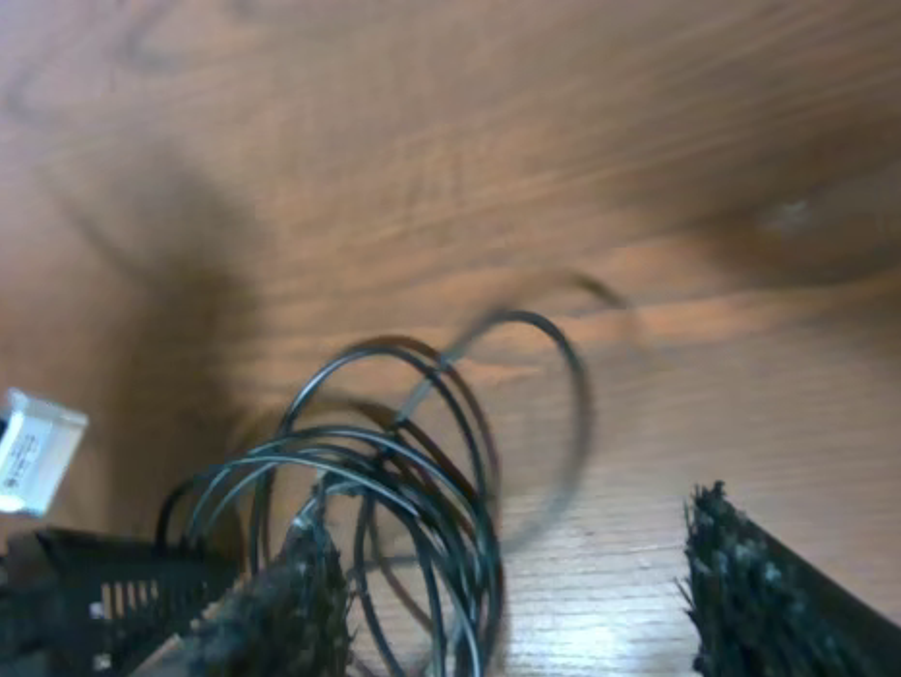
**How far must you still advance to be level with the small white tag at (45, 428)?**
roughly 13 cm

**side-to-side offset of the small white tag at (45, 428) from fingertips**
17 cm to the left

